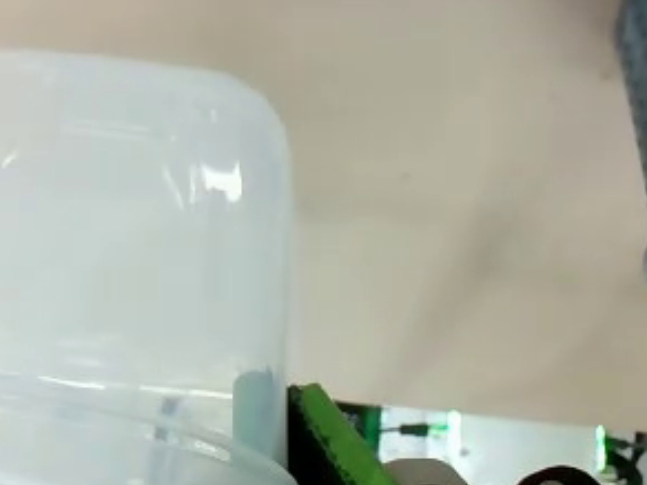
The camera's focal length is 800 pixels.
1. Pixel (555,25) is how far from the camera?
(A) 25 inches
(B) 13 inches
B
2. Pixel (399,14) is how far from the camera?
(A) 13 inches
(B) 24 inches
A
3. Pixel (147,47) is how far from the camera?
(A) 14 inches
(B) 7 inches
A
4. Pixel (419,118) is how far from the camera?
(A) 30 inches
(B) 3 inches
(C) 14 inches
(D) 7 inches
C
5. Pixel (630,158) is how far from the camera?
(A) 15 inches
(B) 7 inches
A
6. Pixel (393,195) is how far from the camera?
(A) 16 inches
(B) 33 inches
A
